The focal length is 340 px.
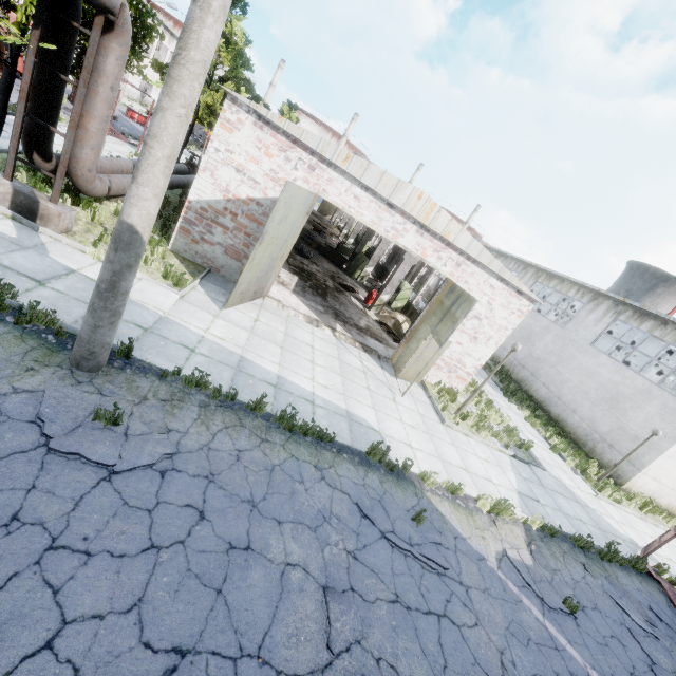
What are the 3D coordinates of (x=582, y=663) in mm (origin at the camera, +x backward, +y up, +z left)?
(-5977, -5762, -4324)

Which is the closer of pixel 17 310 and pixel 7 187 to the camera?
pixel 17 310

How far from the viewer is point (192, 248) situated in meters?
11.3

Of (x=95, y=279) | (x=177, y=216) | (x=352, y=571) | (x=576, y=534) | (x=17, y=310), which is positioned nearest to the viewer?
(x=352, y=571)

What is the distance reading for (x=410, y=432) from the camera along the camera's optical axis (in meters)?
9.68

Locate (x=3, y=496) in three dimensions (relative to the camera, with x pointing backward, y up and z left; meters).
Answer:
(-3.57, -1.68, 3.54)

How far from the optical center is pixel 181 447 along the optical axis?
5.23 meters

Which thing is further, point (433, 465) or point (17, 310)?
point (433, 465)

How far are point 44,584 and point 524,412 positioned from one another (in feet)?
64.6

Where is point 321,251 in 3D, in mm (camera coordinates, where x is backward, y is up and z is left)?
(-26141, 6658, 1266)

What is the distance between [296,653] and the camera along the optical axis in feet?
12.5

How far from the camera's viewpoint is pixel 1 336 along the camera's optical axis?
514 centimetres

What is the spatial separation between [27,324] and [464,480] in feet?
33.0

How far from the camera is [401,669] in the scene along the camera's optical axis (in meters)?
4.29

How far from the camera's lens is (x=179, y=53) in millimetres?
3846

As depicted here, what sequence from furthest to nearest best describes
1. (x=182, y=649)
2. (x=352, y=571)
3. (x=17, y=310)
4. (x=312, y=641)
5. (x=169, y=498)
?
(x=17, y=310) → (x=352, y=571) → (x=169, y=498) → (x=312, y=641) → (x=182, y=649)

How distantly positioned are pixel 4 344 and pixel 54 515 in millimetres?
2981

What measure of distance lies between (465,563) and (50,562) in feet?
21.3

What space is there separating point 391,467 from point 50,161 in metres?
11.3

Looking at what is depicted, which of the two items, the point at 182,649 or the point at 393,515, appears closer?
the point at 182,649

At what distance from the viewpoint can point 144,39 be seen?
33.0ft

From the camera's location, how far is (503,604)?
6.12 meters

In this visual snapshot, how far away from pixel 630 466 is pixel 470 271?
13.3m
